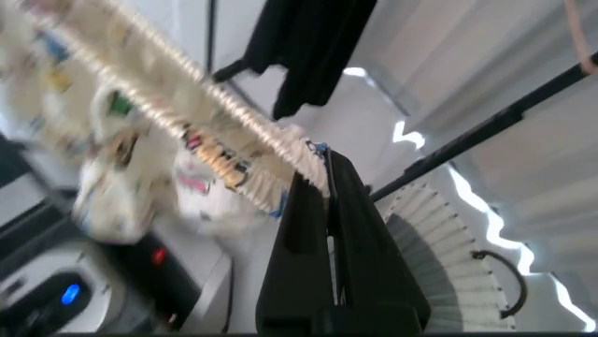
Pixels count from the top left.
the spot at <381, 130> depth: 1.34 m
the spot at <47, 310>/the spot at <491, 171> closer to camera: the spot at <47, 310>
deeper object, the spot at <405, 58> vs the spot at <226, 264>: the spot at <405, 58>
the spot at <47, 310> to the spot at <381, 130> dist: 1.23 m
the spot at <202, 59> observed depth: 1.21 m
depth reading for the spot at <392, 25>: 1.20 m
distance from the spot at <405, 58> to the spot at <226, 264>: 1.08 m
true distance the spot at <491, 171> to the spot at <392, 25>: 0.71 m
